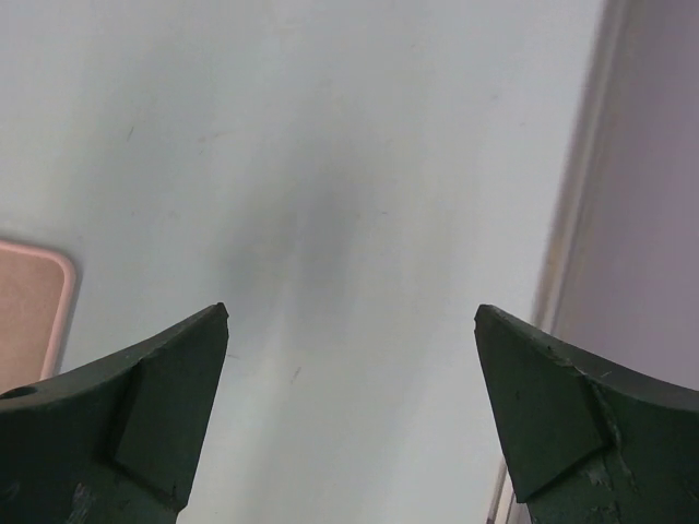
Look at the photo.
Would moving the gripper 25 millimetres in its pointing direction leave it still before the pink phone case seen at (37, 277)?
yes

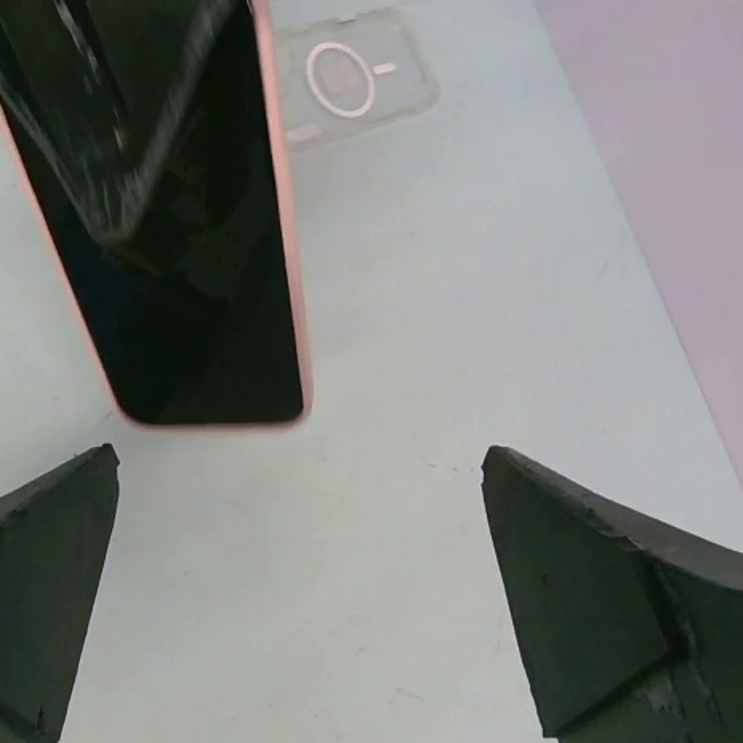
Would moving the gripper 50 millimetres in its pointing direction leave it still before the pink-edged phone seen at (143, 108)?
yes

